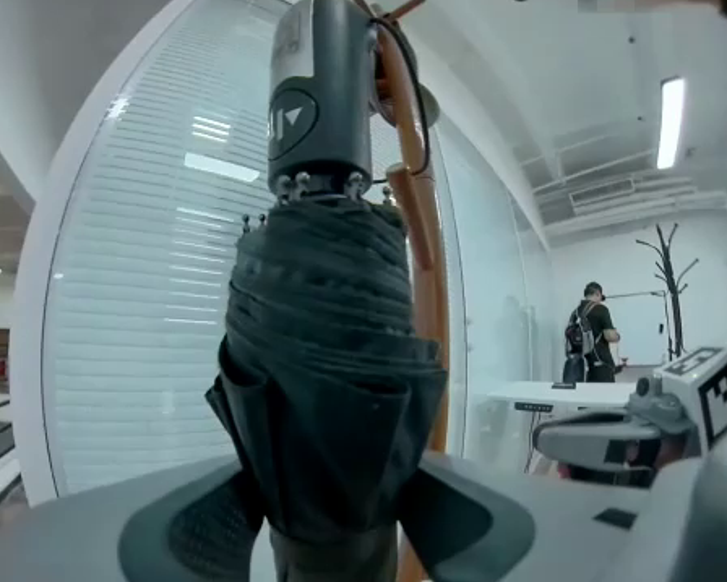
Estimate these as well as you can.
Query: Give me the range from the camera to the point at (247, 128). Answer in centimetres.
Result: 42.9 centimetres
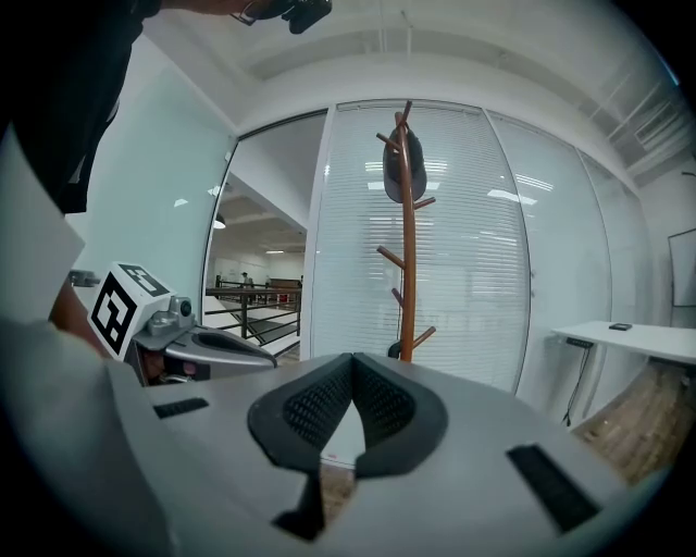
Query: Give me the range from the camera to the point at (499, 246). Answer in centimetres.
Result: 59.6 centimetres
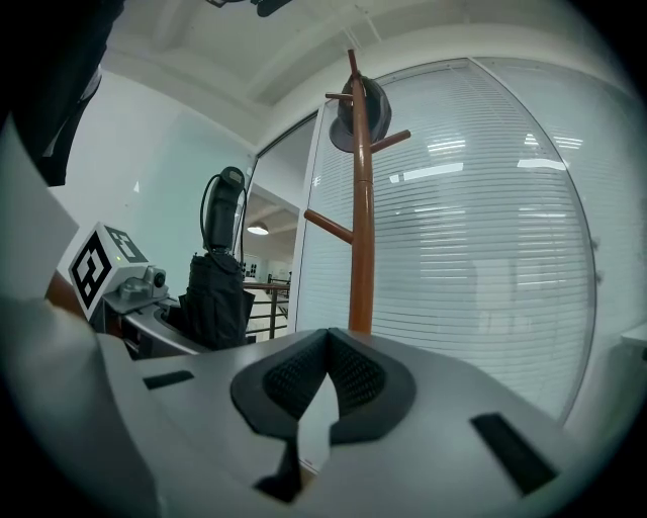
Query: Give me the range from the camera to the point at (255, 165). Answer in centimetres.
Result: 140.2 centimetres
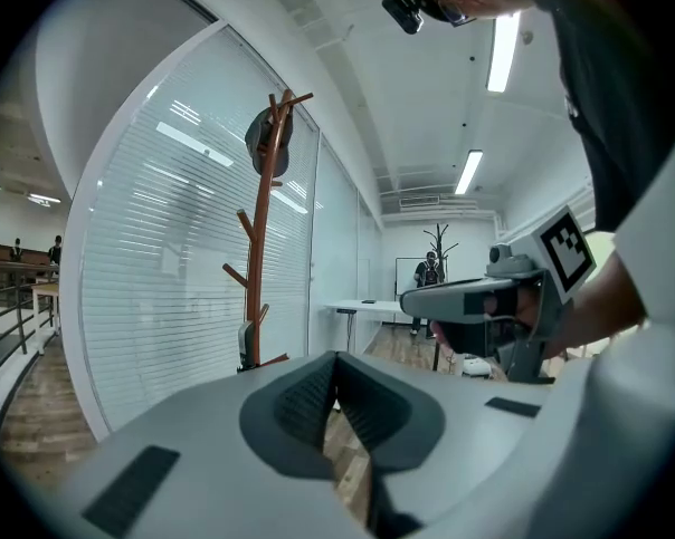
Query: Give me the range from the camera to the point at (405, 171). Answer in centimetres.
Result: 296.4 centimetres
